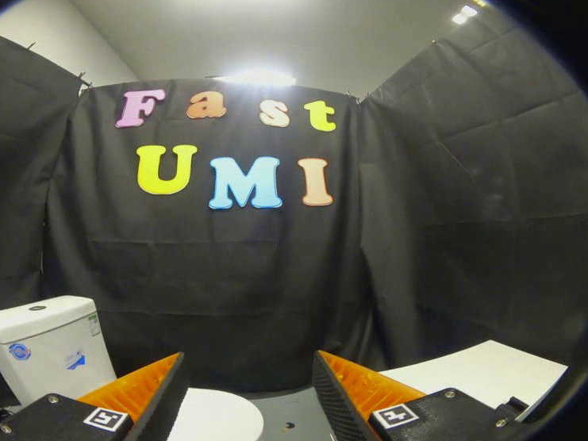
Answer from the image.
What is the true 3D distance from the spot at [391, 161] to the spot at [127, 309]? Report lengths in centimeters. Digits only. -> 151.0
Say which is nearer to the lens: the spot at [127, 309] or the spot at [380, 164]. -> spot at [127, 309]
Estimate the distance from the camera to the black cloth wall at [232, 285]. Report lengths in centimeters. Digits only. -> 110.3
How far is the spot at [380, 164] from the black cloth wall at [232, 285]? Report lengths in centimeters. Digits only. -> 100.0
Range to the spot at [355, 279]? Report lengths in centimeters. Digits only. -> 119.5
